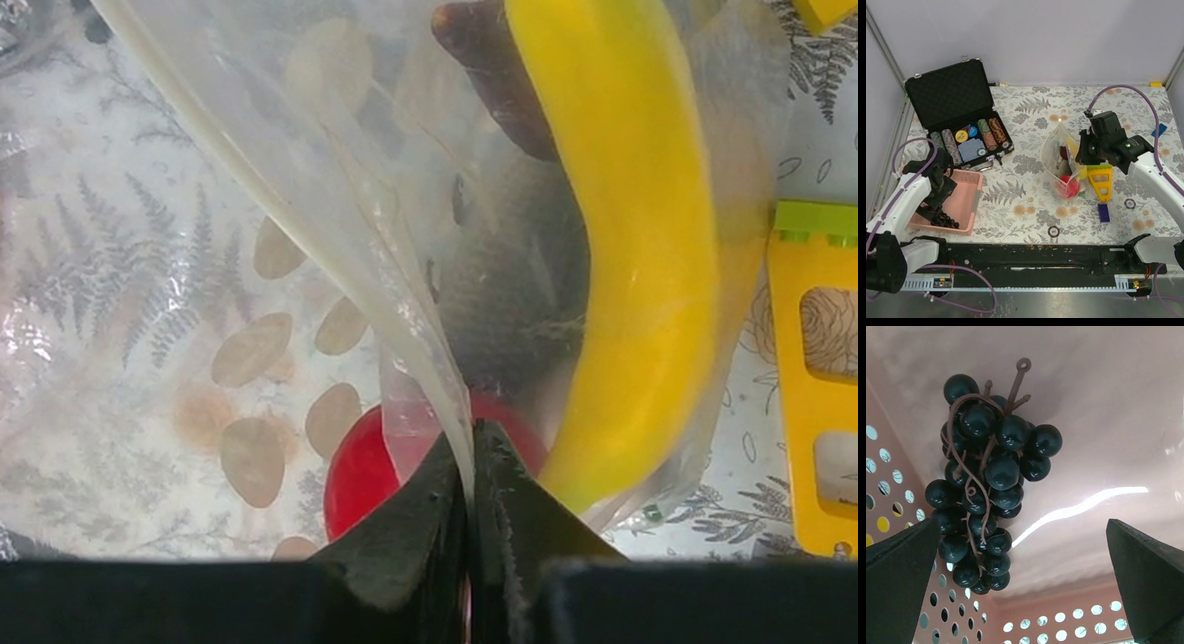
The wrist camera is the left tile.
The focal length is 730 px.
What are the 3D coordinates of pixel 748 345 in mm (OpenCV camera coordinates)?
(127, 10, 280)

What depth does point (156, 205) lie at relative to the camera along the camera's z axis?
0.371 metres

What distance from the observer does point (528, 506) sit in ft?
0.315

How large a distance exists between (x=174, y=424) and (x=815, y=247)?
31.8 centimetres

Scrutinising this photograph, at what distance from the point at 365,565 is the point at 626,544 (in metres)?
0.266

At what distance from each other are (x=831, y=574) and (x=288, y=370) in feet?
1.118

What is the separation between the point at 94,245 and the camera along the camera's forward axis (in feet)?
1.282

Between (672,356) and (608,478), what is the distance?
3.9cm

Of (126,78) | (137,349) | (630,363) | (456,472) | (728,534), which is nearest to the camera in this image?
(456,472)

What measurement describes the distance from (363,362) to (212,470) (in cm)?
11.2

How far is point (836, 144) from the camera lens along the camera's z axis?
25.7cm

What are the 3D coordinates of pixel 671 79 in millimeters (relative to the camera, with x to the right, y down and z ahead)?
(59, -58, 172)

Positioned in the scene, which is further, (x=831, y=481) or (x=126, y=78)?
(x=126, y=78)

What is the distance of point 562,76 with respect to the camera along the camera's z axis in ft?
0.551

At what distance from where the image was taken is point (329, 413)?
0.358m

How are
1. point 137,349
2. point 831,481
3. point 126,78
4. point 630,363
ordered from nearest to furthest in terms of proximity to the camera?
point 630,363, point 831,481, point 126,78, point 137,349

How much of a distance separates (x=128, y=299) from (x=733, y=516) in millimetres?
314

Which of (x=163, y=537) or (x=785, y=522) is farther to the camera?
(x=163, y=537)

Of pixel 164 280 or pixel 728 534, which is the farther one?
pixel 164 280

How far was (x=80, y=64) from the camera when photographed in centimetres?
37.2

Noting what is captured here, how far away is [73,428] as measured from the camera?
42.0cm

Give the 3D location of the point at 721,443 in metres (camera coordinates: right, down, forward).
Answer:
(0.122, 0.050, 0.291)

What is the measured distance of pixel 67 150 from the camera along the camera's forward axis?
0.385m
